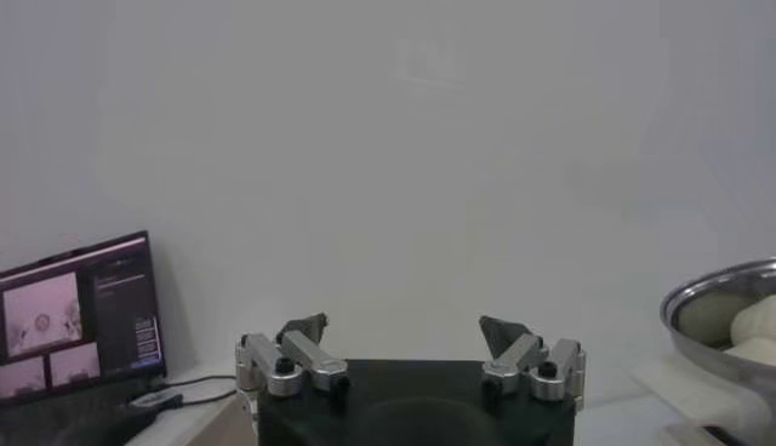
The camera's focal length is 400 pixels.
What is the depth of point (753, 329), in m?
0.370
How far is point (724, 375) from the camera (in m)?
0.269
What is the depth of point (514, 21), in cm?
61.7
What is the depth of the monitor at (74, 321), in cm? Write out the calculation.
True size ≈ 22.7 cm
Edge pixels: (61, 255), (87, 387)
Apparent size = √((87 - 61)² + (387 - 255)²) = 135 px
Distance = focal length · true size / apparent size = 400 · 22.7 / 135 = 67.3 cm
